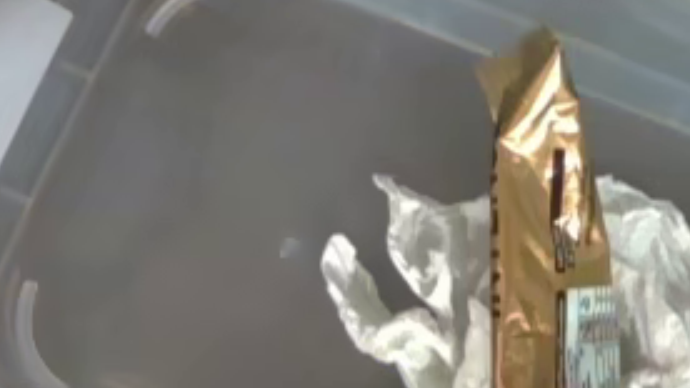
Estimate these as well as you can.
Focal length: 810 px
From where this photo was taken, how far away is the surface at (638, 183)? 24.6cm
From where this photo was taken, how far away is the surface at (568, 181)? 20.7cm
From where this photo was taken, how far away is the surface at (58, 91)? 28.2cm
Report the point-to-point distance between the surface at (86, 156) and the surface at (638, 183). 18.4cm
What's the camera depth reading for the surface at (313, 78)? 27.5cm
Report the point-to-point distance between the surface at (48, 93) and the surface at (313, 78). 8.5cm
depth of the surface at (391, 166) 26.5cm
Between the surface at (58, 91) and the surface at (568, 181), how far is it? 17.2cm
